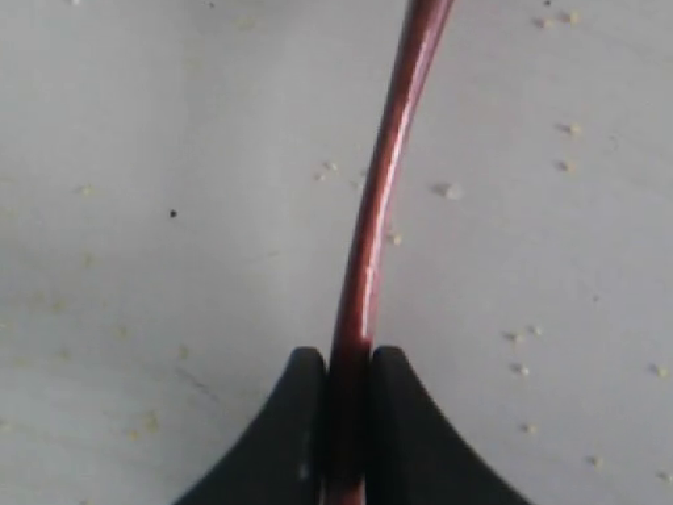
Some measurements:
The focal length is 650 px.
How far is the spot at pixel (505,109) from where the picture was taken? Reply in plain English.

The z-distance from the camera to the spot at pixel (505,109) is 12.6 cm.

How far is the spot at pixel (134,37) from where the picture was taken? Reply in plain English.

The z-distance from the camera to the spot at pixel (134,37) is 13.5 cm.

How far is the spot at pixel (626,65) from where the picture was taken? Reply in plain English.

The z-distance from the camera to the spot at pixel (626,65) is 12.2 cm.

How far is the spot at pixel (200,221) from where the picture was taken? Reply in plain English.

The z-distance from the camera to the spot at pixel (200,221) is 13.7 cm.

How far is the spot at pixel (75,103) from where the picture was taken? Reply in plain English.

The z-distance from the camera to the spot at pixel (75,103) is 13.8 cm.

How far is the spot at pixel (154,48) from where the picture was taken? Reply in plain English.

The z-distance from the camera to the spot at pixel (154,48) is 13.4 cm.

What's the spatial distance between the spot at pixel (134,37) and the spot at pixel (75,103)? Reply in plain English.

The straight-line distance between the spot at pixel (134,37) and the spot at pixel (75,103) is 1.9 cm.

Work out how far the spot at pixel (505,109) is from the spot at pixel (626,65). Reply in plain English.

The spot at pixel (626,65) lies at a distance from the spot at pixel (505,109) of about 2.4 cm.

